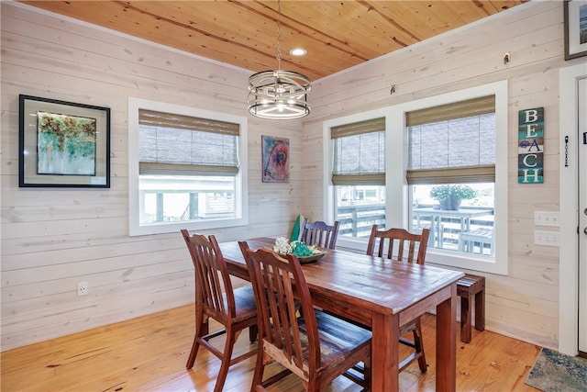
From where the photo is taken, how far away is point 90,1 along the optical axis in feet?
8.12

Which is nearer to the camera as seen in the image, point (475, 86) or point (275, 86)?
point (275, 86)

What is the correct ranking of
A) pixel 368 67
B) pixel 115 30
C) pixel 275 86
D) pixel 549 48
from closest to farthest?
pixel 275 86
pixel 549 48
pixel 115 30
pixel 368 67

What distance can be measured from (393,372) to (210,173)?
2863 millimetres

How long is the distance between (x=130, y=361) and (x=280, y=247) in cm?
147

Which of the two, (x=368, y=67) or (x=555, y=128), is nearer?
(x=555, y=128)

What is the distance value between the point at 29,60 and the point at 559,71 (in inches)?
166

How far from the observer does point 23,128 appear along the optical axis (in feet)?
8.19

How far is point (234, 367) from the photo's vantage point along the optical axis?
226cm

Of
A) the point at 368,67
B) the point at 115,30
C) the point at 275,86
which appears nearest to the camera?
the point at 275,86

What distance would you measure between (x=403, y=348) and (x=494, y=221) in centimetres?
136

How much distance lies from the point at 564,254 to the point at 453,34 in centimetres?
213

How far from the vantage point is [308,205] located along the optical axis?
14.5ft

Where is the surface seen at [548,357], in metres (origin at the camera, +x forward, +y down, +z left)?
(2.31, 1.21, -1.91)

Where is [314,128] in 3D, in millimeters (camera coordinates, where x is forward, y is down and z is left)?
(4336, -942, -290)

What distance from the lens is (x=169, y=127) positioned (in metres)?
3.32

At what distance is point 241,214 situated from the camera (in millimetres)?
3885

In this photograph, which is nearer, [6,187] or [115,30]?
[6,187]

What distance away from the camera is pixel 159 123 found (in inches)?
128

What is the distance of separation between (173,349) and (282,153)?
2662mm

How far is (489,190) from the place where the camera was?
2818 millimetres

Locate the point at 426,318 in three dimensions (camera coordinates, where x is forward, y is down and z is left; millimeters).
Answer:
(3117, 1233, -1340)

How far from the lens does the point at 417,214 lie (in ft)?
10.9
